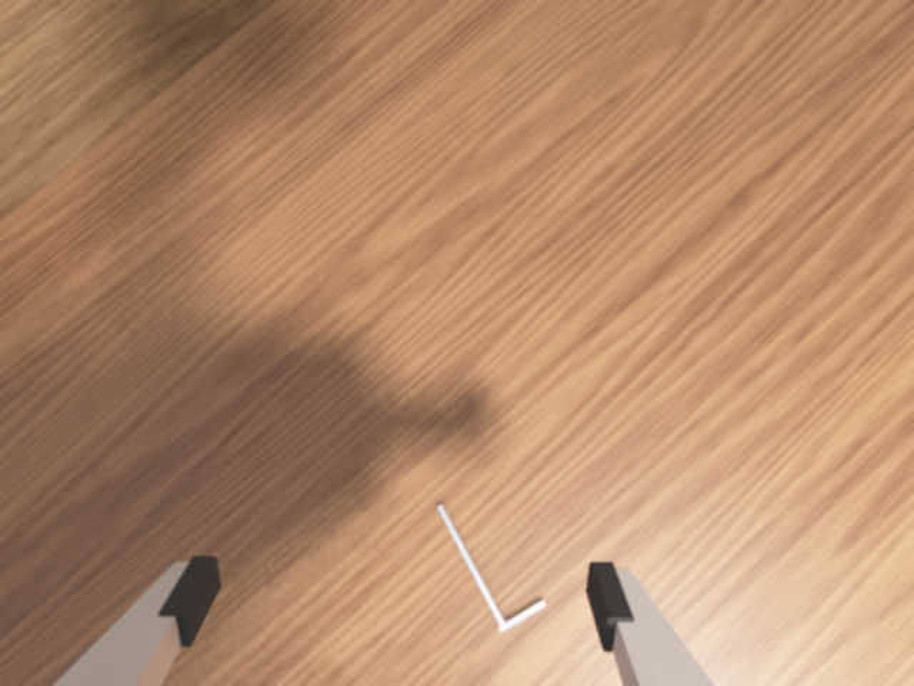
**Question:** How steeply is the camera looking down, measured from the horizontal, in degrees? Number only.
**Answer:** 72

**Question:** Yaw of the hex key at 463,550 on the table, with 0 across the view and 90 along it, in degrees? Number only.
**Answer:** 60

